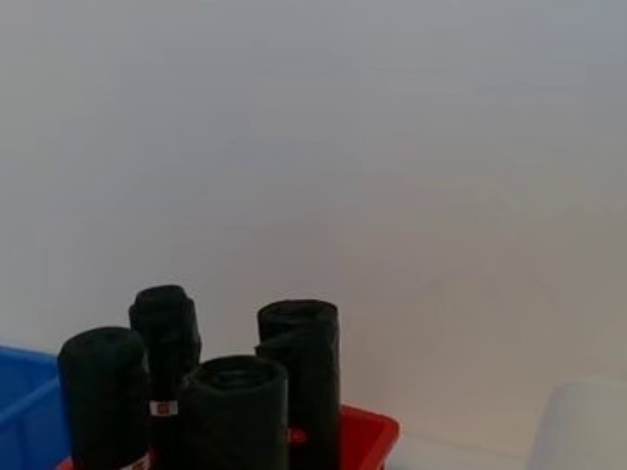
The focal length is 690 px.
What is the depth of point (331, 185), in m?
0.527
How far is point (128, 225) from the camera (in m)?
0.609
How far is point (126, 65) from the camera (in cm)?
55.2
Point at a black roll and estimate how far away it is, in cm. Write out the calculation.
Position in the image: (105, 383)
Edge pixels: (74, 467), (148, 458)
Span in the image = √((148 − 74)² + (467 − 458)²) = 75 px
Physical span ≈ 3.8 cm
Depth = focal length × physical span / span in the image = 690 × 3.8 / 75 = 35.0 cm
